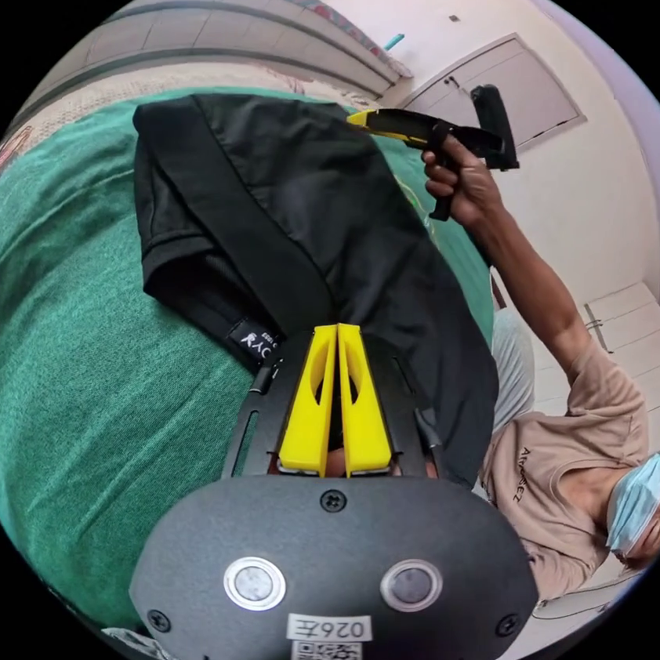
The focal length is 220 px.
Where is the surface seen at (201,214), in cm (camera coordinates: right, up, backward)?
(-12.1, 10.8, -17.0)

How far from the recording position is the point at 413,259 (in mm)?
369

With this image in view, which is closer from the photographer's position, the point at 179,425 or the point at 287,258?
the point at 179,425

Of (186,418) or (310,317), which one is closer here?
(186,418)

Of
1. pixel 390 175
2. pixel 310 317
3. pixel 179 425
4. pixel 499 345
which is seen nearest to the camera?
pixel 179 425

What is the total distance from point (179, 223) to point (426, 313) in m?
0.35

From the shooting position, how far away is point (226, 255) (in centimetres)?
17.7

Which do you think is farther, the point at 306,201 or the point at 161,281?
the point at 306,201

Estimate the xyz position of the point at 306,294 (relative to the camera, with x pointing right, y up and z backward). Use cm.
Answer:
(-2.4, 3.5, -21.5)

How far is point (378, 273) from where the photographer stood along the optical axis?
11.44 inches

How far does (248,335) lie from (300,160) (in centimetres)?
27.7

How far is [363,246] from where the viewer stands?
0.29 metres

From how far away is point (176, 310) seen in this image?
0.530ft

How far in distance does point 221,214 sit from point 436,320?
1.128 ft

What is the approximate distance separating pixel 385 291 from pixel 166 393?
0.27 m

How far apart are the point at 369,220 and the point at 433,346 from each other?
0.22 meters

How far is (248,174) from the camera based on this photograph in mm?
225

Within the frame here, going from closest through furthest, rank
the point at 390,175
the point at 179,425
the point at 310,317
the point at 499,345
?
the point at 179,425, the point at 310,317, the point at 390,175, the point at 499,345

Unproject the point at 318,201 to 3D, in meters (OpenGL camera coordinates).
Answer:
(-0.016, 0.167, -0.260)

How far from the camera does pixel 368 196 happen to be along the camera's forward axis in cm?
33.5

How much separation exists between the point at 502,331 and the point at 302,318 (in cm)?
82.7

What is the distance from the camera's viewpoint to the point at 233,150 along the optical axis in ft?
0.70

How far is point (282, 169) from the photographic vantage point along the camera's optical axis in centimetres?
25.5
